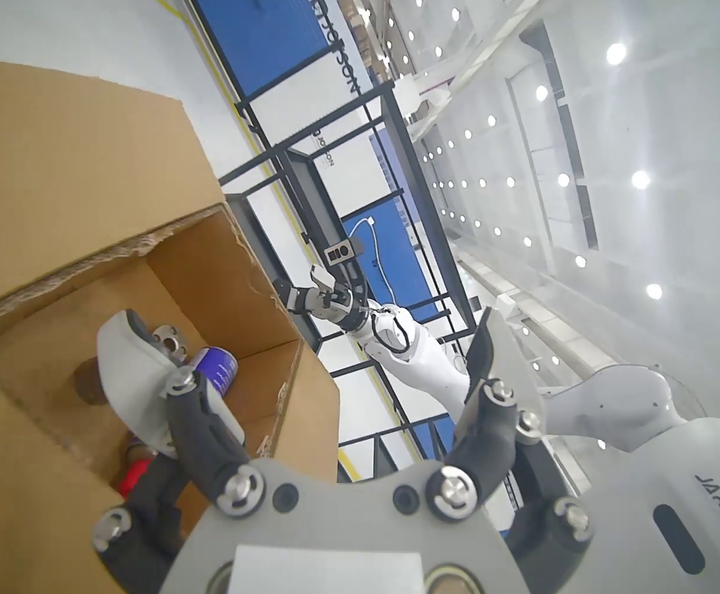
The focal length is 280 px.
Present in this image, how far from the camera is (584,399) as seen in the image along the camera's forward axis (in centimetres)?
48.8

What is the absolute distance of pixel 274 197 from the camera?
2930mm

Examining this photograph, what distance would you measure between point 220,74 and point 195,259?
3077mm

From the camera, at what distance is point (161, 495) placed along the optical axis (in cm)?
7.1

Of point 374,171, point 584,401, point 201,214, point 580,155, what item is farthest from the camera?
point 580,155

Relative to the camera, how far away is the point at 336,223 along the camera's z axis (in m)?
1.125

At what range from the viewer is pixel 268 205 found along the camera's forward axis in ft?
8.984

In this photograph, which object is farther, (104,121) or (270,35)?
(270,35)

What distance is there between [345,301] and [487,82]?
5694 mm

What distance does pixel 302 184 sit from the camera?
2.819 feet

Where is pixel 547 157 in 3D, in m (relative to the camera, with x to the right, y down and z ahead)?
(2.865, -2.134, 4.309)

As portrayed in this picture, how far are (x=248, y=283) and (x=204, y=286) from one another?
62mm

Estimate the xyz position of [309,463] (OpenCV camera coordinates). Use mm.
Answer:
(-59, 195, 324)

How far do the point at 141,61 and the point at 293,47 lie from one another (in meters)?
1.437

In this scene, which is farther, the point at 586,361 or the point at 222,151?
the point at 586,361

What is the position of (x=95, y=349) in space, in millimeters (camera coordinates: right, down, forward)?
(-289, 57, 283)

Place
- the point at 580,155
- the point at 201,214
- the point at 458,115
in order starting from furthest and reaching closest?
1. the point at 458,115
2. the point at 580,155
3. the point at 201,214

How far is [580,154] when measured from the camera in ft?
13.154

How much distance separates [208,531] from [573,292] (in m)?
6.163

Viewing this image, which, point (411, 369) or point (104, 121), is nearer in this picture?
point (104, 121)

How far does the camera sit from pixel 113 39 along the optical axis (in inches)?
52.88

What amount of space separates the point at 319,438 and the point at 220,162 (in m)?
2.294

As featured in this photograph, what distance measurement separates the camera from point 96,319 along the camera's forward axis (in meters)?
0.294
